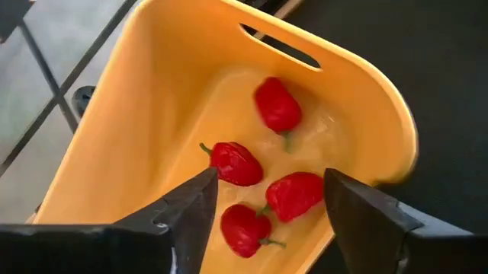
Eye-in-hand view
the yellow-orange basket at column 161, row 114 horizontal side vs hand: left
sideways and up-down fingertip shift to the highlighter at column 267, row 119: not in this picture
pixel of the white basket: not visible
